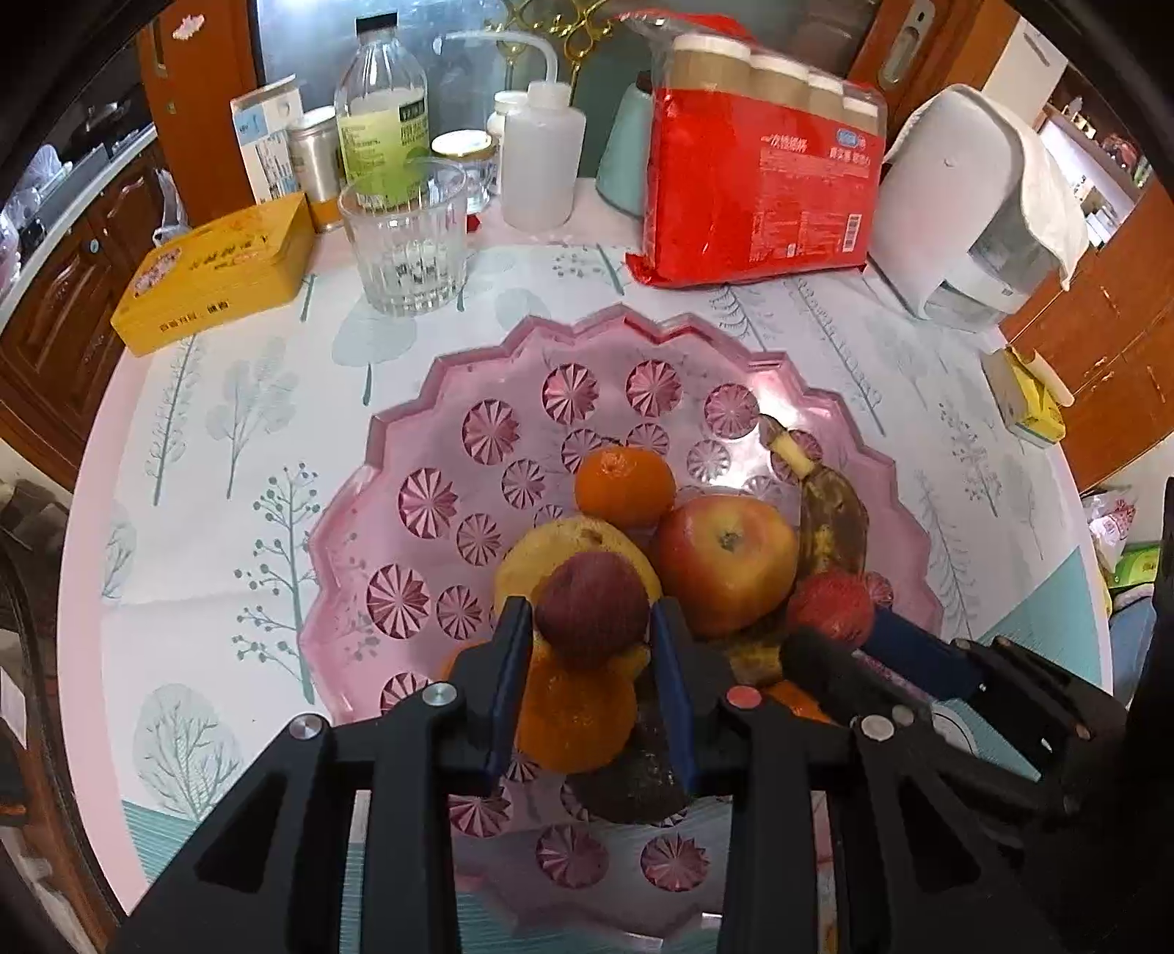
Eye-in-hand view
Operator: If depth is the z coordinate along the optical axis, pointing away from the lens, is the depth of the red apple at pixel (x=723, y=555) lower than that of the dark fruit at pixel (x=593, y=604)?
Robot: no
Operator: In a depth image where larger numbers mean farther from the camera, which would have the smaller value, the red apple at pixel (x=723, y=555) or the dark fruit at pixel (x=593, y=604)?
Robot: the dark fruit
